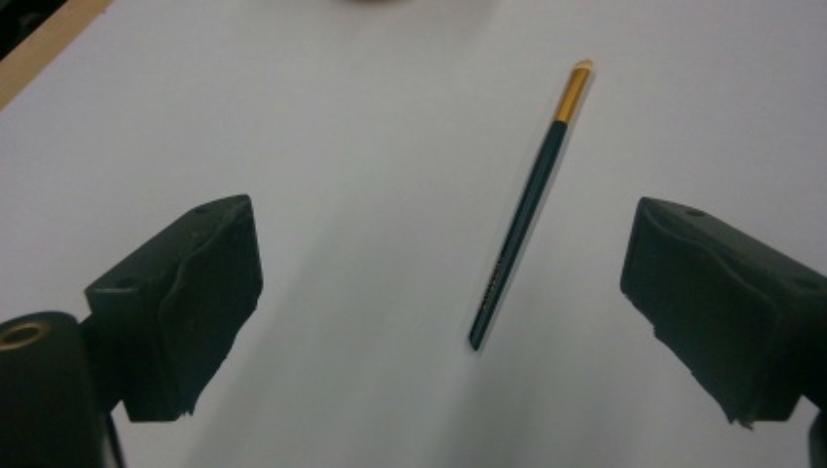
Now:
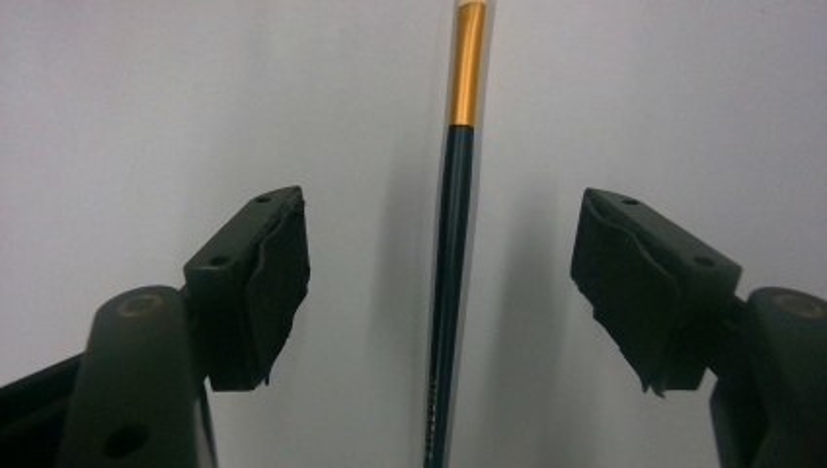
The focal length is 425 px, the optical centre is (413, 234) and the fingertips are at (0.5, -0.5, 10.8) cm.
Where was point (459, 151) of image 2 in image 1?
[550, 148]
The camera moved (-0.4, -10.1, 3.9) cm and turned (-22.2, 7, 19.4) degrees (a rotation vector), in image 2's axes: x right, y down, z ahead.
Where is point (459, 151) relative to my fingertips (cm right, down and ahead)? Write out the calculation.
In image 1: (550, 148)
Lens distortion: small
With the camera's turn undone = (550, 148) rotated by (22.2, -7, -19.4) degrees = (443, -82)
Disparity in y = -82 - 151 = -233 px
Pixels from centre = -82 - 234 = -316 px
Depth = (focal length * move down - pixels from centre * move ahead) / disparity = (425 * (-10.1) - (-316) * 3.9) / (-233) = (-4292.5 - (-1232.4)) / (-233) = -3060.1 / (-233) = 13.1 cm
Right of the camera = (x - centre x) * depth / focal length = (459 - 413) * 13.1 / 425 = 1.4 cm
Down from the camera = (y - centre y) * depth / focal length = (151 - 234) * 13.1 / 425 = -2.6 cm
From the fingertips = (right, down, depth) - fingertips = (1.4, -2.6, 13.1) - (0.5, -0.5, 10.8) = (0.9, -2.1, 2.3) cm
Between the fingers? no
